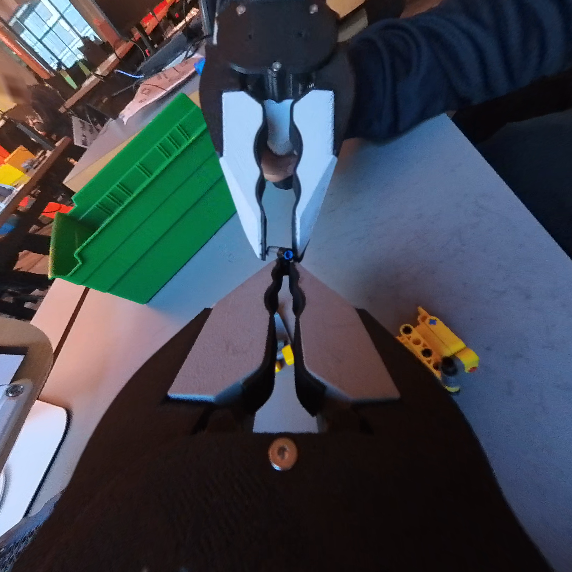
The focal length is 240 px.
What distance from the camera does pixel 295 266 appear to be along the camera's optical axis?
125mm

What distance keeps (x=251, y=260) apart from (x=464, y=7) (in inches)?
11.66

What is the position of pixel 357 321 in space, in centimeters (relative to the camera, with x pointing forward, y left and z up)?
(8.9, -2.7, -1.3)

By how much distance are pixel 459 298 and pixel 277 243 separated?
0.578 feet

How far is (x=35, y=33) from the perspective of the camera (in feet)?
13.029

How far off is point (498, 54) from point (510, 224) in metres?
0.168

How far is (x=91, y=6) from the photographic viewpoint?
13.076 ft

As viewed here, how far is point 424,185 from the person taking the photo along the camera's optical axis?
0.721 feet

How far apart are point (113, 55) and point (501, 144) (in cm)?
387.4

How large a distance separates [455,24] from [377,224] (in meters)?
0.183

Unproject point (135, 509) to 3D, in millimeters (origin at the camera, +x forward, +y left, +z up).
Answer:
(43, 27, -40)

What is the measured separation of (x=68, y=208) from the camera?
99.33 inches

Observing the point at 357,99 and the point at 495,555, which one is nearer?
the point at 495,555

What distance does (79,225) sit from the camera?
38.7 centimetres

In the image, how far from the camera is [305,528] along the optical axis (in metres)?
0.041

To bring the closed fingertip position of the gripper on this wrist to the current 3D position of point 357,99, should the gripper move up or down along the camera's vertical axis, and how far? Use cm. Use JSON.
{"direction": "up", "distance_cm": 16.3}

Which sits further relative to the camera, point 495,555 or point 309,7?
point 309,7

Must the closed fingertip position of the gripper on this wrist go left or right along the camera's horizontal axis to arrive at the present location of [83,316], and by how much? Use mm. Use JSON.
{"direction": "left", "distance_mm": 332}

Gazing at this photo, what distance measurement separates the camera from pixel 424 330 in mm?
146

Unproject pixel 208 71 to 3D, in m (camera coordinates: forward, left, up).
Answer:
(0.146, 0.047, 0.130)

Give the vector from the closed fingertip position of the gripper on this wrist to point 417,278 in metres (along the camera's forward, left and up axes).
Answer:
(0.031, -0.100, -0.009)

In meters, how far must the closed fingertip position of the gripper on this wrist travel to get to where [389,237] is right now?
0.111

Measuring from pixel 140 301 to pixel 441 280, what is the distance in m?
0.342

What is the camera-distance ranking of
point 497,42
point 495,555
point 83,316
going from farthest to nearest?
point 83,316
point 497,42
point 495,555

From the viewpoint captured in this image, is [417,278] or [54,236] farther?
[54,236]

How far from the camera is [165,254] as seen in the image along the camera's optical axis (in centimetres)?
30.7

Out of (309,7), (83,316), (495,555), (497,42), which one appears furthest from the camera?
(83,316)
